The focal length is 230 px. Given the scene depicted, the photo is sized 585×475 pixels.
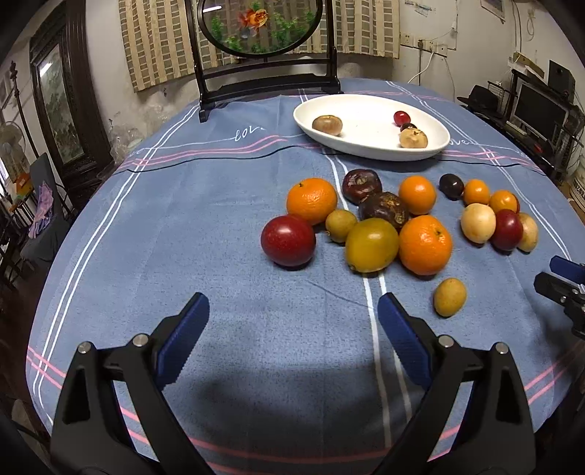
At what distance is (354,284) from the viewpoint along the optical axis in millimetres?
158

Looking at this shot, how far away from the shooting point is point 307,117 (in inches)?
13.46

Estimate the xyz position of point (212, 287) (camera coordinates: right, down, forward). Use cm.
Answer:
(-6.2, 4.3, 16.4)

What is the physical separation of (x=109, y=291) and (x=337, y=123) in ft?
1.13

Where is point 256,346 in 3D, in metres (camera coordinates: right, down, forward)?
(-0.023, 0.075, 0.131)

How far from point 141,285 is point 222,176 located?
0.16 meters

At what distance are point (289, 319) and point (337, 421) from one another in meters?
0.08

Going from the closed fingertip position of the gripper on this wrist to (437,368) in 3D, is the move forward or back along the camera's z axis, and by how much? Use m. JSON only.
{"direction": "back", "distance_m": 0.076}

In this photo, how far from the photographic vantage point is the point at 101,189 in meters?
0.27

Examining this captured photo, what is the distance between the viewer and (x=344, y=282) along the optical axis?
0.524 feet

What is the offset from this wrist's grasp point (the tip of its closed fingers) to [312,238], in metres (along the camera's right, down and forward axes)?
(0.015, -0.030, 0.031)

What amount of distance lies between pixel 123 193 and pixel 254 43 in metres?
0.46

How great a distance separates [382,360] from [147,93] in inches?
60.67

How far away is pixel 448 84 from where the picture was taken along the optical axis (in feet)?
3.02

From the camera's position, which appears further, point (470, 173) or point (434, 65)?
point (434, 65)

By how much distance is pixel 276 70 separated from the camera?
96.4cm

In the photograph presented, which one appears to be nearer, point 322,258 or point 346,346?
point 346,346

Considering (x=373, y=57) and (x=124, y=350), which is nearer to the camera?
(x=124, y=350)

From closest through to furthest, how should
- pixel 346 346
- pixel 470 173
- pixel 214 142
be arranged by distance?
pixel 346 346
pixel 470 173
pixel 214 142

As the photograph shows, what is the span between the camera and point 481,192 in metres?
0.18

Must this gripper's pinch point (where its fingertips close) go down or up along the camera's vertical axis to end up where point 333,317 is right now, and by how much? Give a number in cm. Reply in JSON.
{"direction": "down", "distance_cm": 2.3}

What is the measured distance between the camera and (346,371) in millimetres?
115

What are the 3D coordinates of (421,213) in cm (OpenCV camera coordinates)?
(12.5, -1.8, 19.1)

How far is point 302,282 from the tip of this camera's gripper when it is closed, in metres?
0.03

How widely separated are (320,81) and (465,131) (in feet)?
1.25

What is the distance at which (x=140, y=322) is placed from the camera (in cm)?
14.2

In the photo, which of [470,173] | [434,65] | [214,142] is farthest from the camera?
[434,65]
